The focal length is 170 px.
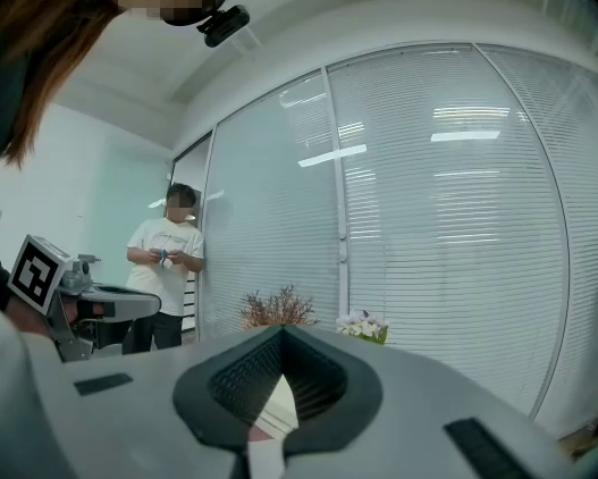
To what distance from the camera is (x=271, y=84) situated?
42.23 inches

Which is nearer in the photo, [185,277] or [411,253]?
[411,253]

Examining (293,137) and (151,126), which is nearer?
(293,137)

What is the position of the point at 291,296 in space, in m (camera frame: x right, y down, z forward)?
(-0.026, 0.194, 0.565)

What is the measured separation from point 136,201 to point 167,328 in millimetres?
1402

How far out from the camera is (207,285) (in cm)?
112.7

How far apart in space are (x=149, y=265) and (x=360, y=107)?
4.885 ft

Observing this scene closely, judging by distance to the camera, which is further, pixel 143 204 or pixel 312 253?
pixel 143 204

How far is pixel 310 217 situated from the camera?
82.3 centimetres

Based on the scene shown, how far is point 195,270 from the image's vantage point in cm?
105.8

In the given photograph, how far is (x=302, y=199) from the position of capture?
0.853 m

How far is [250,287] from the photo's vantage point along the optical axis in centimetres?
94.4

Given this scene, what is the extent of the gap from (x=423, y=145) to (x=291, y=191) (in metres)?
0.664

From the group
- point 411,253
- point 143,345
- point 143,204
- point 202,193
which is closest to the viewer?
point 411,253

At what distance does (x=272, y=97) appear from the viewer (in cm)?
104.2

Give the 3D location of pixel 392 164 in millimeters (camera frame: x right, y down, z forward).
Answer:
(405, -322, 663)

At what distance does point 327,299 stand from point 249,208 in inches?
26.80

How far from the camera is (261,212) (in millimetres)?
959

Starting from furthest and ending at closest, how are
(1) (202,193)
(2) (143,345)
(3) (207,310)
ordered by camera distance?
1. (1) (202,193)
2. (3) (207,310)
3. (2) (143,345)

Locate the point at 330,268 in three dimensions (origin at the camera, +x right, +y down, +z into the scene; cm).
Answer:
(14.2, 12.9, 75.5)

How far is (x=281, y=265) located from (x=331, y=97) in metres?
1.005

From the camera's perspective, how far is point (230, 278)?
1022 mm

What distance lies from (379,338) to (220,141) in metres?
1.647
